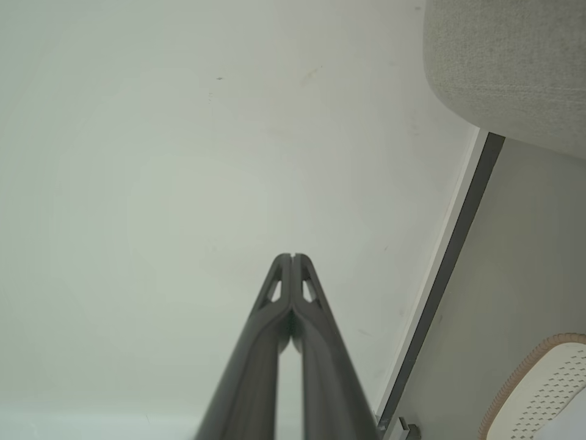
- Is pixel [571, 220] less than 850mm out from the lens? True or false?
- True
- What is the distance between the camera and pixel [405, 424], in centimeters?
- 91.4cm
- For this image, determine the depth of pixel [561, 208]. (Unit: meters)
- 0.498m
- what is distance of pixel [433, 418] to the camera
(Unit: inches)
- 30.5in
